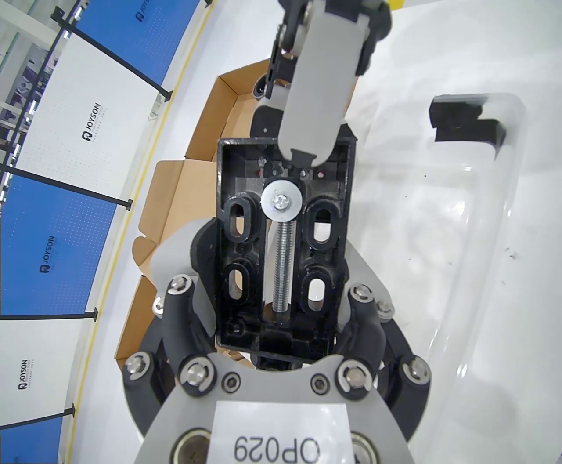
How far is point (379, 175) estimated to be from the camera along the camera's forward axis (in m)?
0.28

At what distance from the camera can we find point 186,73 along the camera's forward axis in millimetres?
2384

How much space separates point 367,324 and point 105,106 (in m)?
3.05

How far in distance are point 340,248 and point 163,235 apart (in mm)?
469

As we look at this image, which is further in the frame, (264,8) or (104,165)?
(104,165)

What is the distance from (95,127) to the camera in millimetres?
2074

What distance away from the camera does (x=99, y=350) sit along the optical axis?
2181mm

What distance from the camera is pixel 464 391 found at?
0.616ft

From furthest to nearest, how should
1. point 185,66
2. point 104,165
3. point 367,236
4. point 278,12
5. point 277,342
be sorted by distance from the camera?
point 185,66, point 104,165, point 278,12, point 367,236, point 277,342

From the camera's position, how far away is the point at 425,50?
277 mm

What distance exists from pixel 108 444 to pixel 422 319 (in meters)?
2.97

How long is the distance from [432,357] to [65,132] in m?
2.98

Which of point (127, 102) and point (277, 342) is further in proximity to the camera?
point (127, 102)

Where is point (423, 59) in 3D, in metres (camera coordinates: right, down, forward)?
(0.214, -0.254, 0.276)

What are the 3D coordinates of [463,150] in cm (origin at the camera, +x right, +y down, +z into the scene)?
(22.1, -10.1, 23.0)

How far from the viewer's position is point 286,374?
0.06 meters

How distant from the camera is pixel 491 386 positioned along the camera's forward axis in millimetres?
177
